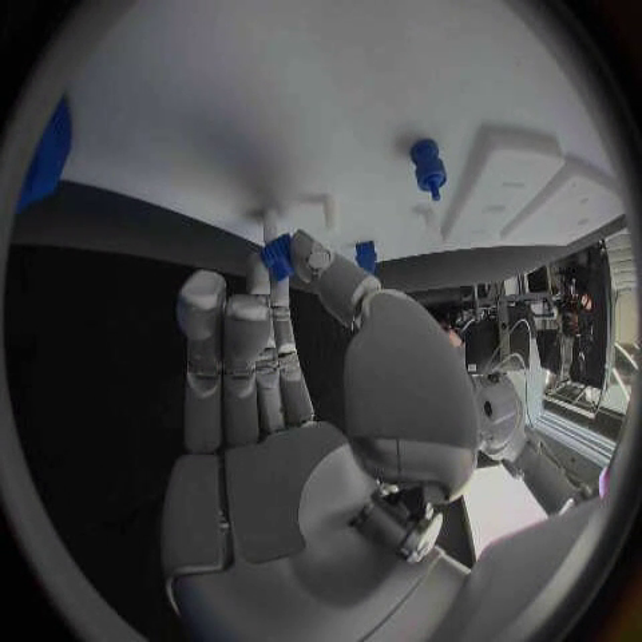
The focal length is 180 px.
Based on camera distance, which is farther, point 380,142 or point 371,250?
point 371,250

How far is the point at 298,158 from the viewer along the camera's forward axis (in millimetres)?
72

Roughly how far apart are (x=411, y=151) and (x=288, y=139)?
0.188 ft

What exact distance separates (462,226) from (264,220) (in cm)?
16.7

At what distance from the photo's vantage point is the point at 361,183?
3.59 inches

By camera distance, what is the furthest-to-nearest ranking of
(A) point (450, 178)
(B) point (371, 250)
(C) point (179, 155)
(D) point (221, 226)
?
(B) point (371, 250) → (D) point (221, 226) → (A) point (450, 178) → (C) point (179, 155)

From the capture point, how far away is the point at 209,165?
6.4cm

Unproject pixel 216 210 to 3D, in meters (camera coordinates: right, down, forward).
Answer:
(-0.063, -0.055, 0.096)

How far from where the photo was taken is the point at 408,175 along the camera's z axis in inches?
3.22

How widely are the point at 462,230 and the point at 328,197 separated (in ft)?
0.438

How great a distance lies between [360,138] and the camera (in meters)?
0.062

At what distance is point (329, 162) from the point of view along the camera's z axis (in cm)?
7.6

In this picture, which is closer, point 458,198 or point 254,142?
point 254,142

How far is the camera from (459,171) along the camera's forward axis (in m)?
0.070

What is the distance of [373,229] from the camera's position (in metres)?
0.145

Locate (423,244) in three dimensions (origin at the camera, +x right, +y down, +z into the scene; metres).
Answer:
(0.118, -0.067, 0.172)

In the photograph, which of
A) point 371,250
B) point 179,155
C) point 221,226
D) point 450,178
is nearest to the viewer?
point 179,155

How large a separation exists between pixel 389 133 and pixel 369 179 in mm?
30

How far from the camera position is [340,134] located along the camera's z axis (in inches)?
2.39

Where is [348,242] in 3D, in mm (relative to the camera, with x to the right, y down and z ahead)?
(32, -61, 171)

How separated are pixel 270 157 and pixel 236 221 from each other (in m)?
0.055

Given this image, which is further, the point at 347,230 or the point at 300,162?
the point at 347,230

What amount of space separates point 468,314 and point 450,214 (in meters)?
1.408
